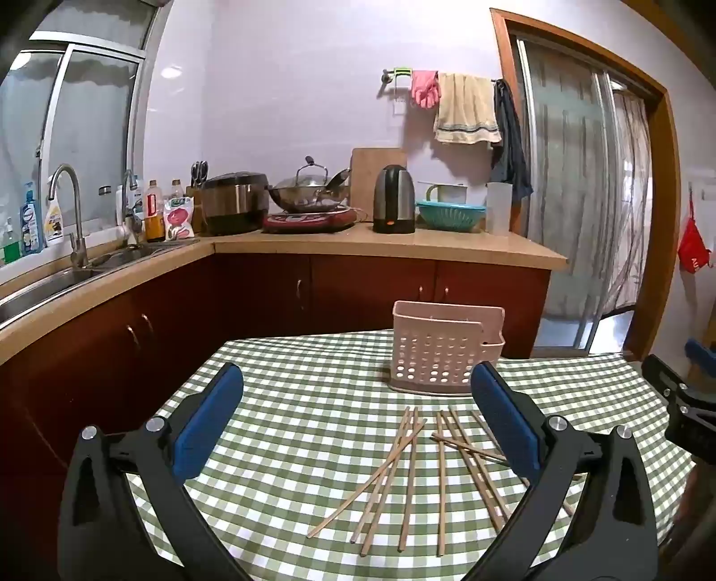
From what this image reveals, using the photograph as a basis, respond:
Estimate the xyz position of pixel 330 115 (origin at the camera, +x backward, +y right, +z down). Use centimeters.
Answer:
(-115.2, -13.3, -84.6)

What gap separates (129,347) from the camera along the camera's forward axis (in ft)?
1.64

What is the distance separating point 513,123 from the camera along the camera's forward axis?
917 millimetres

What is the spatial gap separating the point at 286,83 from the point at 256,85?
189 millimetres

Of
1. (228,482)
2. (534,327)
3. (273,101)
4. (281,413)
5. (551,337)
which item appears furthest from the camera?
(551,337)

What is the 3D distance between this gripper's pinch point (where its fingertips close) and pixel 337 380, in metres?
0.38

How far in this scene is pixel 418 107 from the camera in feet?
3.51

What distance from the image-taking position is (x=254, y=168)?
51.05 inches

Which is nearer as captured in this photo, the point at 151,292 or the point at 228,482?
the point at 228,482

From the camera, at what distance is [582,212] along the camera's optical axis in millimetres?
1244

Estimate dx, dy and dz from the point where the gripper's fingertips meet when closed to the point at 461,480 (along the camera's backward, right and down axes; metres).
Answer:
(-0.138, 0.132, 0.209)

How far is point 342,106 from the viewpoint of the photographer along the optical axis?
1.13 m

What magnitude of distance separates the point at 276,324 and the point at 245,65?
4.839 ft

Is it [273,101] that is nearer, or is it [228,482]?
[228,482]

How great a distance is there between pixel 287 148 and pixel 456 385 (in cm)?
130.2

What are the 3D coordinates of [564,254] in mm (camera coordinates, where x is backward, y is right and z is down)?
(-1357, 1299, -214)

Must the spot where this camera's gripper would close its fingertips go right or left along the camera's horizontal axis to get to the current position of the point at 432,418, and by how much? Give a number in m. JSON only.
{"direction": "right", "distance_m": 0.117}

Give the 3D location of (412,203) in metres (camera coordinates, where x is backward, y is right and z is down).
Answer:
(-0.897, 0.188, -0.290)

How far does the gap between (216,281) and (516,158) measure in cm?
131.5

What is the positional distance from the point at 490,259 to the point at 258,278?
2.309 ft

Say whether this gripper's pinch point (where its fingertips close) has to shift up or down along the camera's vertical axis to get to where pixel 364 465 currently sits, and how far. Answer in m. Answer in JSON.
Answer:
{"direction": "down", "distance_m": 0.196}

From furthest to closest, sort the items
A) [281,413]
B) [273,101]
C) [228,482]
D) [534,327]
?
[273,101]
[534,327]
[281,413]
[228,482]

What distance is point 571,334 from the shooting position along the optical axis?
4.798ft

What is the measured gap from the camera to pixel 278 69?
109.2 centimetres

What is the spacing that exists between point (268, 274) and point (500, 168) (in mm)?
1046

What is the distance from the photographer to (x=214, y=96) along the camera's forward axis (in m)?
1.19

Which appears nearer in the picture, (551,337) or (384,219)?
(384,219)
